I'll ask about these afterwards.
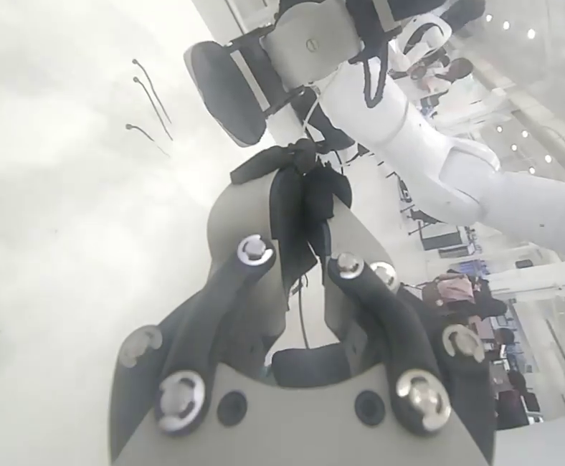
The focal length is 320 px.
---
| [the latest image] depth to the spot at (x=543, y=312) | 5.19 m. |
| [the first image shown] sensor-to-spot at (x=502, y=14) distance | 4.82 m. |
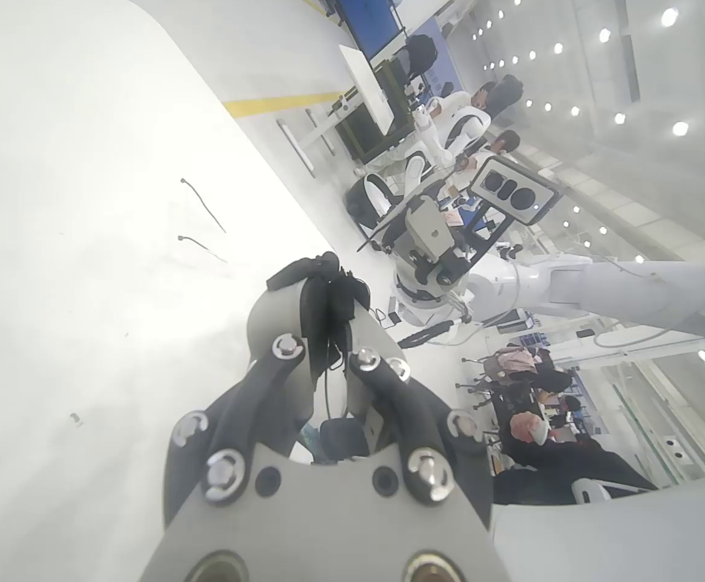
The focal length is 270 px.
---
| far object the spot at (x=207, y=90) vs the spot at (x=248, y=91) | The spot at (x=248, y=91). |
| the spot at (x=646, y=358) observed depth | 4.60 m. |
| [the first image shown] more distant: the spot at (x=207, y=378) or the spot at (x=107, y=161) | The spot at (x=107, y=161). |
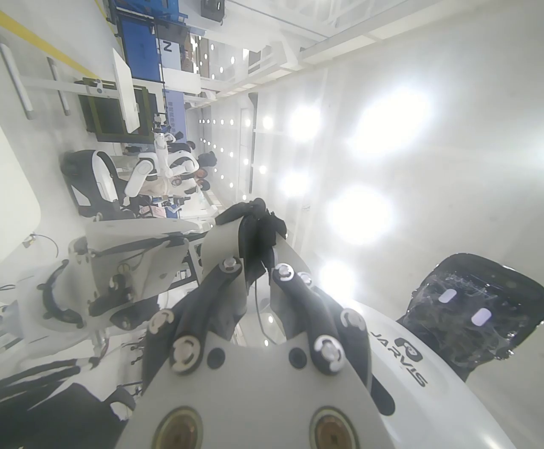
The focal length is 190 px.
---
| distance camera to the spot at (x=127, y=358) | 2.86 m. |
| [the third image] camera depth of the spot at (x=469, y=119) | 2.30 m. |
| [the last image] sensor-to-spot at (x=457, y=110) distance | 2.39 m. |
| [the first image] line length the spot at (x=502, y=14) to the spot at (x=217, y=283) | 7.33 m. |
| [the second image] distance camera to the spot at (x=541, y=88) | 5.30 m. |
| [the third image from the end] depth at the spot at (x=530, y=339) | 5.15 m. |
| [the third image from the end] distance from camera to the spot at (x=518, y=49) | 4.88 m. |
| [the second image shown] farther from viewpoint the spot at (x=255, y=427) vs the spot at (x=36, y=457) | The spot at (x=36, y=457). |
